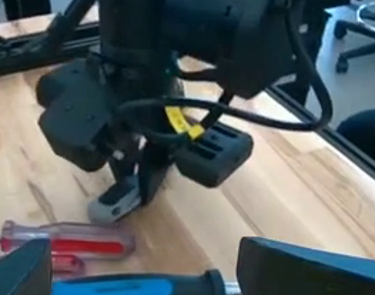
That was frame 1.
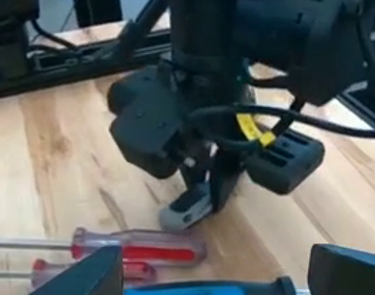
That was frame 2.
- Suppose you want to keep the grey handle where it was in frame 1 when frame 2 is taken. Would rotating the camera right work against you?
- No
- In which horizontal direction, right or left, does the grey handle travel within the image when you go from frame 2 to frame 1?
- Left
